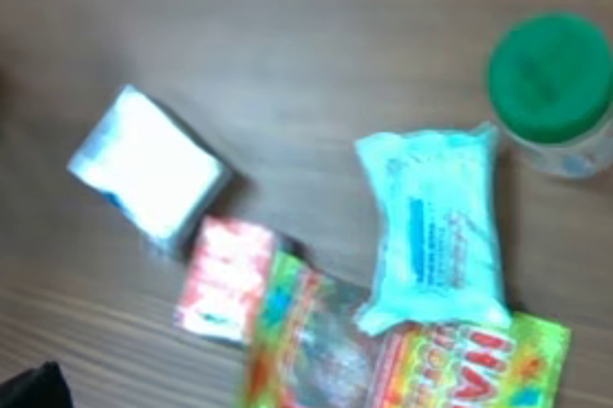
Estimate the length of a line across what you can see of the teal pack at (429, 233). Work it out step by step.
Physical size ≈ 11.8 cm
Opposite edges: (424, 132), (434, 323)
Size in pixels = √((434 - 424)² + (323 - 132)²) = 191 px
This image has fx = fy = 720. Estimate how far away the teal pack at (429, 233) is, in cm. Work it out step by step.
Distance from the camera = focal length · physical size / size in pixels = 720 · 11.8 / 191 = 44.5 cm
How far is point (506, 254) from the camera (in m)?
0.424
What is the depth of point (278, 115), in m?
0.517
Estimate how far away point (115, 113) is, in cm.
53.4
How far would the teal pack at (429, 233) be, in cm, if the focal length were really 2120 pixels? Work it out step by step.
Distance from the camera = focal length · physical size / size in pixels = 2120 · 11.8 / 191 = 131.0 cm
